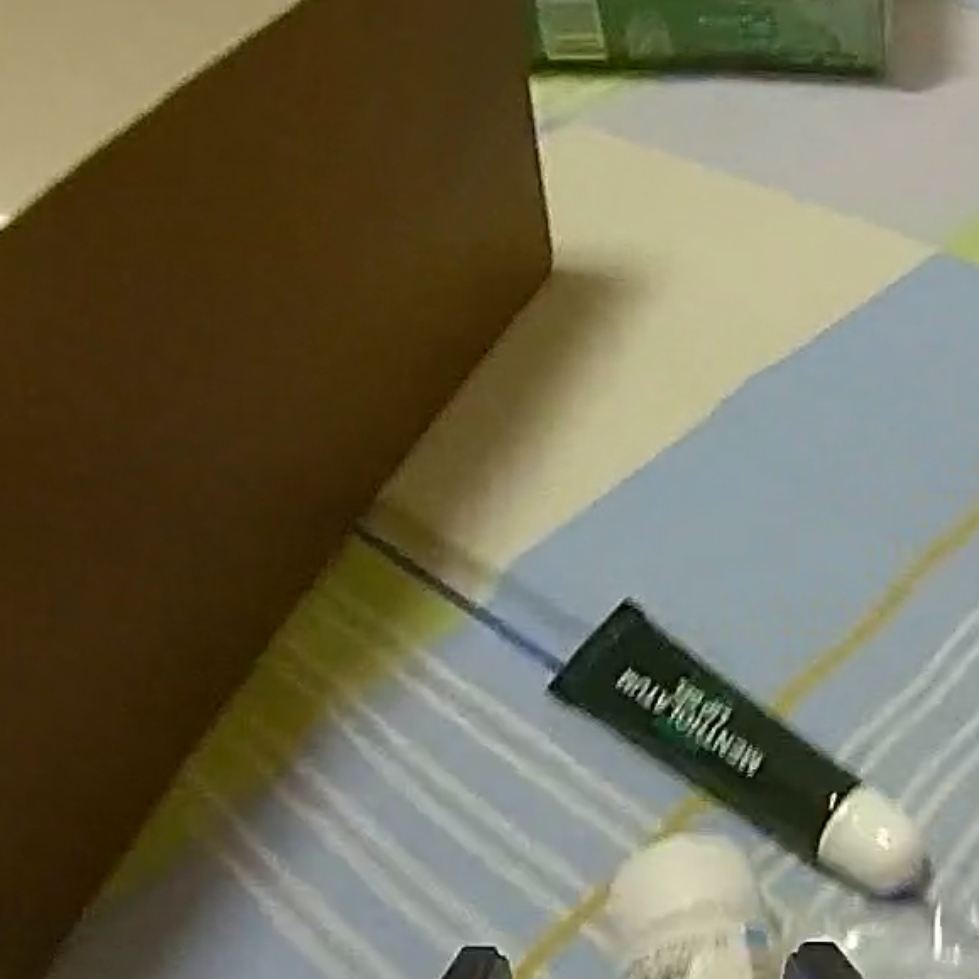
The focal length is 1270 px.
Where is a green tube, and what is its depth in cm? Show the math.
Position in the image: (717, 744)
Endpoints: (722, 808), (785, 724)
Apparent span = √((785 - 722)² + (808 - 724)²) = 105 px
Actual span ≈ 1.9 cm
Distance from the camera = focal length · actual span / apparent span = 1270 · 1.9 / 105 = 23.0 cm
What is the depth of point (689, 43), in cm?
41.2
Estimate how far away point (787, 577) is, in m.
0.266
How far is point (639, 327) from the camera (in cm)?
32.7
